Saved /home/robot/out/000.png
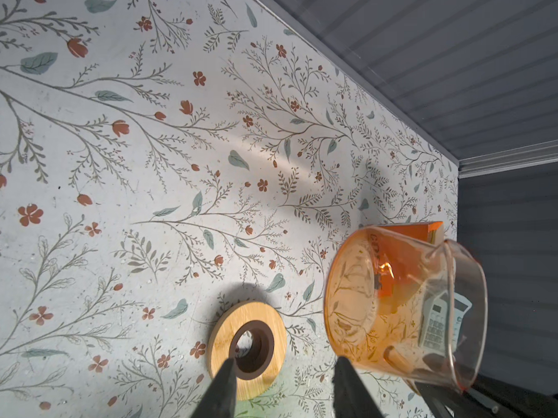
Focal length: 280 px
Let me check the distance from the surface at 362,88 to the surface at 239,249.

38.1 centimeters

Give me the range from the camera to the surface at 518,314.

64.6 centimeters

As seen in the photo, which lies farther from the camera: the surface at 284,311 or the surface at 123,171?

the surface at 284,311

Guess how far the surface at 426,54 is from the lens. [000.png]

49.3 centimeters

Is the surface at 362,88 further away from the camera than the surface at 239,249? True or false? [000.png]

true

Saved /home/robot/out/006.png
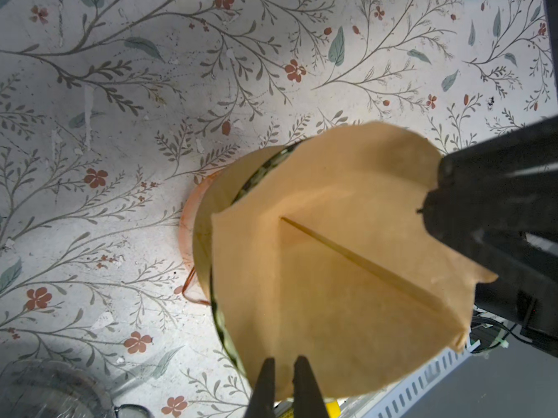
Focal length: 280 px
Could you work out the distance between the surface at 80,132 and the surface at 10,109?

4.0 centimeters

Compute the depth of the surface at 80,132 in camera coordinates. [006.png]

20.0 centimeters

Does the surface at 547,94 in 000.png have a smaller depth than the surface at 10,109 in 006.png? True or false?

false

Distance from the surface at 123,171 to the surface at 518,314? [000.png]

85.3 centimeters

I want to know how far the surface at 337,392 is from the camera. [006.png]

10.0 centimeters

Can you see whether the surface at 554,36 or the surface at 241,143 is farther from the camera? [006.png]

the surface at 554,36

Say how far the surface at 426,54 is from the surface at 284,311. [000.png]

47.6 centimeters

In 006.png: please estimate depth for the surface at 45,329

20.1 centimeters

